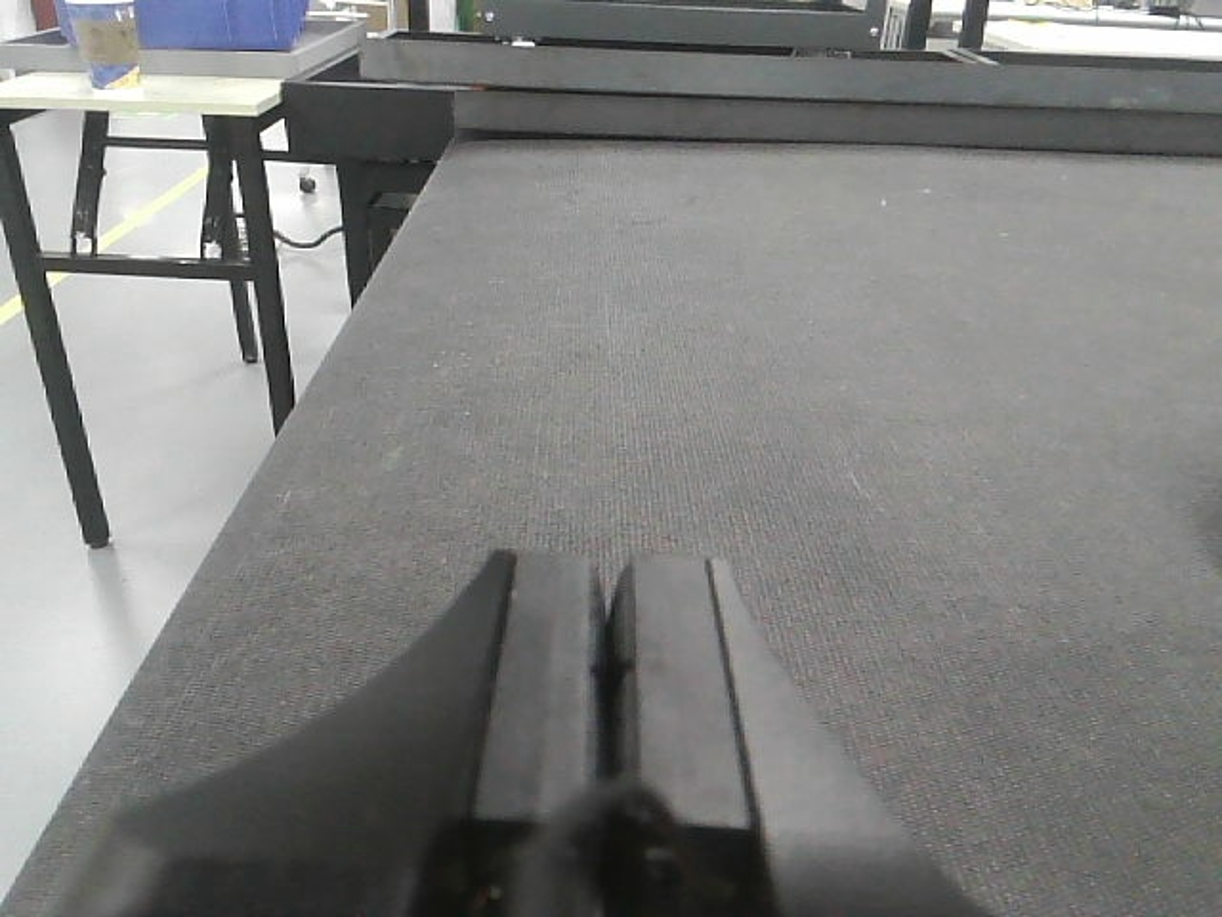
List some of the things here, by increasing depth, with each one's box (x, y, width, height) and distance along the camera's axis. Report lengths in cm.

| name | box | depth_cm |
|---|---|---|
| black object | [55, 552, 928, 365] | 7.6 |
| black object | [286, 32, 936, 125] | 104.1 |

